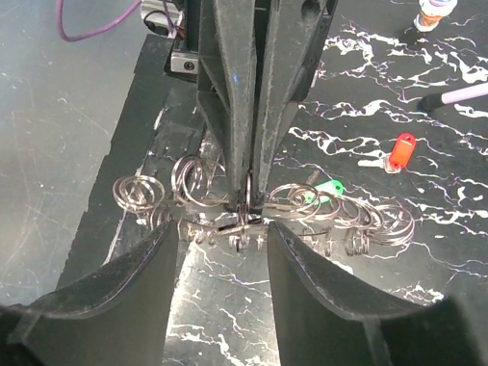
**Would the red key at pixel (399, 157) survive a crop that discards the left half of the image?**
yes

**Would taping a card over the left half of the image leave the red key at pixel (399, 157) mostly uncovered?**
yes

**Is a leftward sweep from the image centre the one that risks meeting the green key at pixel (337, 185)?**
no

